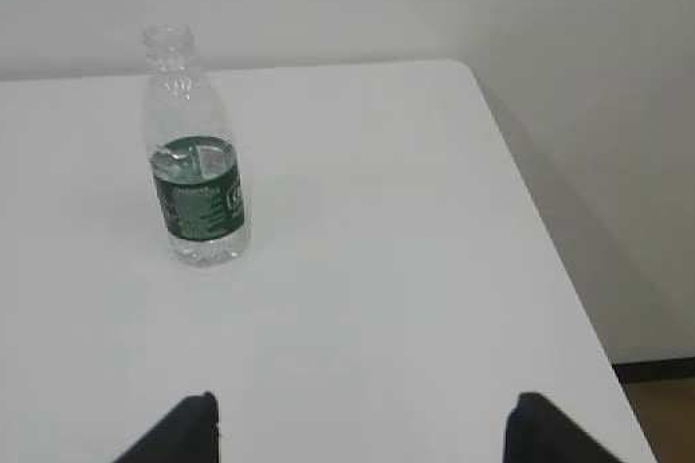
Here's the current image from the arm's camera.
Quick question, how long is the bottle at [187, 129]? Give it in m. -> About 0.171 m
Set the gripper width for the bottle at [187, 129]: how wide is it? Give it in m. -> About 0.056 m
